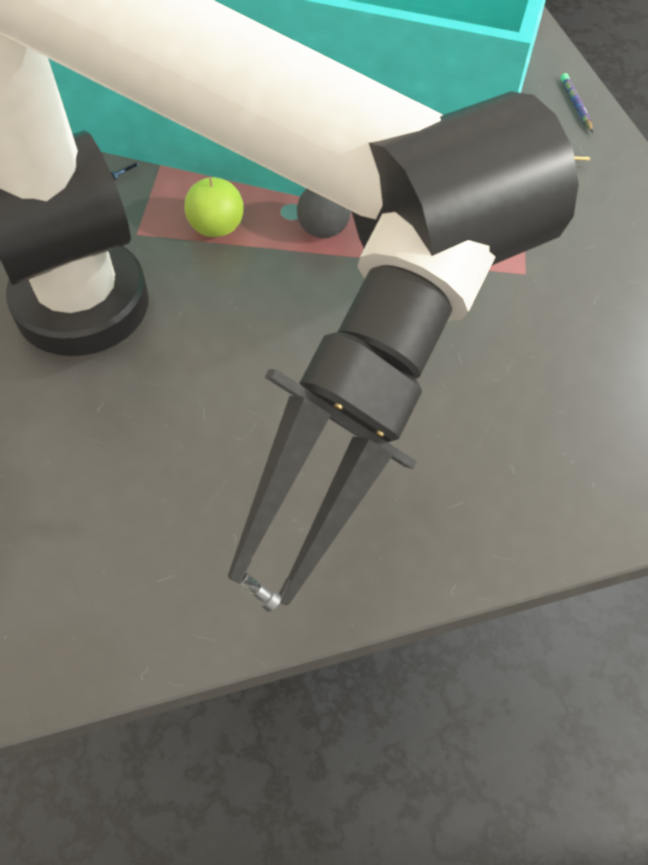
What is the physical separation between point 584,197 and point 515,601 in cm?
49.2

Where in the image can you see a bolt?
(261, 593)

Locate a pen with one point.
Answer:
(576, 101)

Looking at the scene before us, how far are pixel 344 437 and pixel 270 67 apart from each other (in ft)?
1.08

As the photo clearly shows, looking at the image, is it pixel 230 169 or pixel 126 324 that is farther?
pixel 230 169

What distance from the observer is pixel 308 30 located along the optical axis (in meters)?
0.71

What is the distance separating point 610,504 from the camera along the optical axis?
0.68 meters

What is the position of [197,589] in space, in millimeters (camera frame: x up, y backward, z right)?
(-125, -633, -101)

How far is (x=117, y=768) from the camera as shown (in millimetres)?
1190

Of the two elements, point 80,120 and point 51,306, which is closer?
point 51,306

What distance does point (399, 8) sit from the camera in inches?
42.07

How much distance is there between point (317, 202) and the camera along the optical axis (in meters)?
0.80

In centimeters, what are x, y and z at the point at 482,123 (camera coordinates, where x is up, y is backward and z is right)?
(18.4, -47.0, 9.4)

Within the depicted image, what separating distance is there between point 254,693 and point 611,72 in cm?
187.5

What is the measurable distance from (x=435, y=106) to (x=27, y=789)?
108.6cm

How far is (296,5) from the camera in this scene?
2.280ft

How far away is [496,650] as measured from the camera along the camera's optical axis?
51.06 inches

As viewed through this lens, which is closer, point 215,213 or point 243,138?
point 243,138

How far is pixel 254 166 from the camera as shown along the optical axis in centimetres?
86.0
